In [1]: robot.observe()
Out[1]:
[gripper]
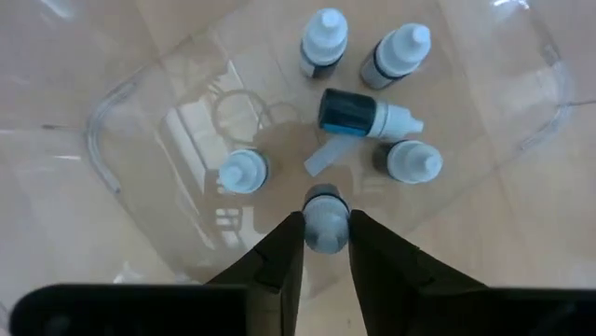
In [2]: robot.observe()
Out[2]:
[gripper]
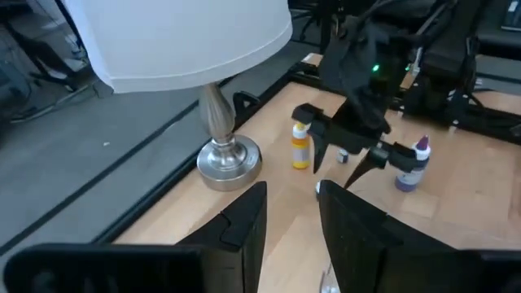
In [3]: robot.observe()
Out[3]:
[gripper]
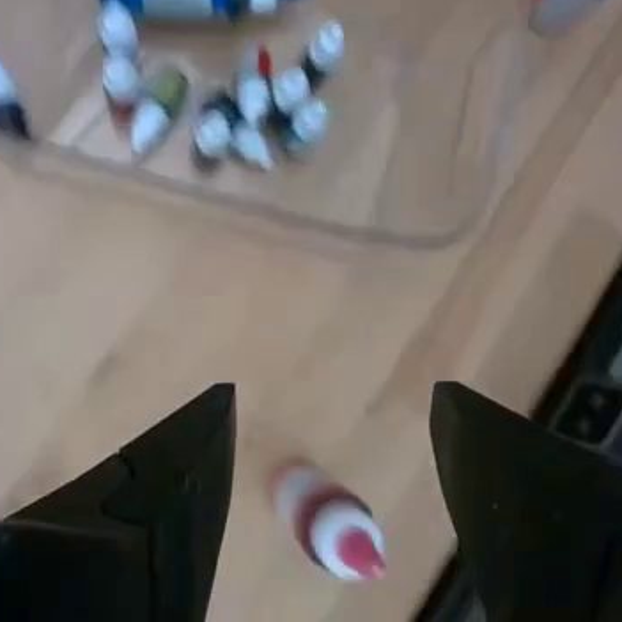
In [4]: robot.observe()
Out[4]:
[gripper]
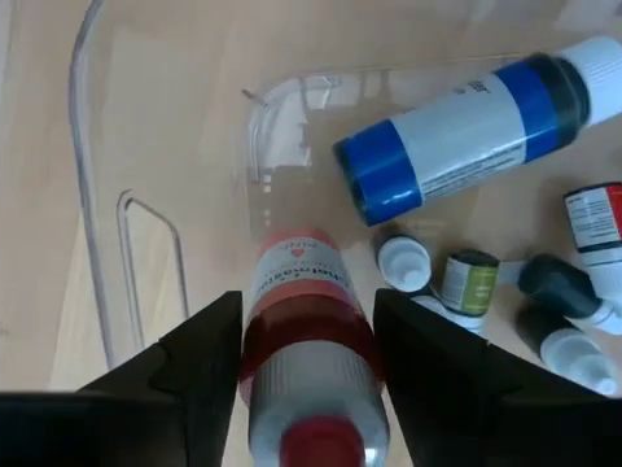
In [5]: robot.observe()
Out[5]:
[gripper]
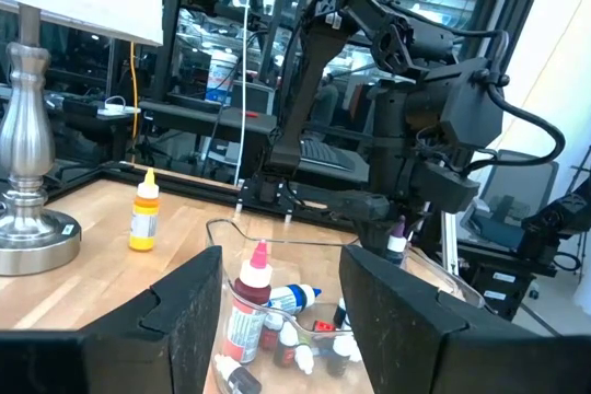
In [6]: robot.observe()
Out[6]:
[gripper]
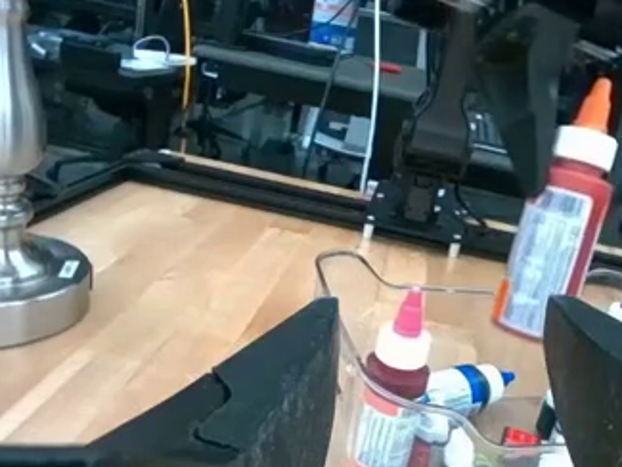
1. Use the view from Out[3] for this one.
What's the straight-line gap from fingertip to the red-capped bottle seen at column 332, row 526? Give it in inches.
~6 inches
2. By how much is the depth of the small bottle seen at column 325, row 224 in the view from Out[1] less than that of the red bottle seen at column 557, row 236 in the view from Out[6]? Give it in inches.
6 inches
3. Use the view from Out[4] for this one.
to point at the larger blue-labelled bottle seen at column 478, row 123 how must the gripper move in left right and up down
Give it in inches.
2 inches right / 2 inches up
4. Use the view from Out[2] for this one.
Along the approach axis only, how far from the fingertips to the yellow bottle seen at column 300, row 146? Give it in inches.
~14 inches
